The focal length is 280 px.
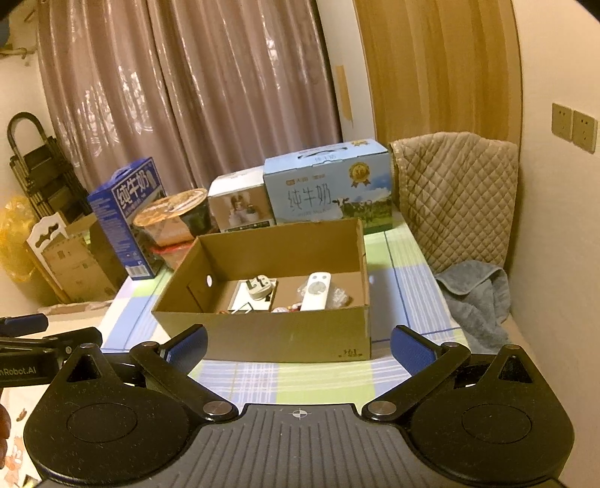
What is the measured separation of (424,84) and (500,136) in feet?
0.973

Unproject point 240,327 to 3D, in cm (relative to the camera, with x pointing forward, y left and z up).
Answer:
(37.7, 8.2, -9.3)

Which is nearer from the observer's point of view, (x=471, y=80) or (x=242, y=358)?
(x=242, y=358)

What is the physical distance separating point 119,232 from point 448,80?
928 millimetres

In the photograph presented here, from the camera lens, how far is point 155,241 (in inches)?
24.08

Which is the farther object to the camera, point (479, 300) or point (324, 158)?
point (479, 300)

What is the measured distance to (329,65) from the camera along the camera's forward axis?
1152mm

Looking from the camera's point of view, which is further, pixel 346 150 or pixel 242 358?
pixel 346 150

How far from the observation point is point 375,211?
62.0cm

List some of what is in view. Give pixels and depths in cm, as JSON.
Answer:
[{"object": "grey towel", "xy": [474, 297], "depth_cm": 69.1}, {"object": "quilted cover", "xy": [456, 195], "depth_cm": 67.1}]

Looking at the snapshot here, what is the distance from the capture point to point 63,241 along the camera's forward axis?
3.304 ft

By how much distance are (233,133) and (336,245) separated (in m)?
1.234

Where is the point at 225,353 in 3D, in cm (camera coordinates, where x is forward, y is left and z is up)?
(43.3, 12.2, -15.2)

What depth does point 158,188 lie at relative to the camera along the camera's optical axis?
0.732m

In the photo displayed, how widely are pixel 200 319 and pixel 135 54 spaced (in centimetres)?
163.0

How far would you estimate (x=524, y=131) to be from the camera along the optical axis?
1.909 feet

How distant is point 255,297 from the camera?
1.804 ft

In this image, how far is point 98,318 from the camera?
103.4cm
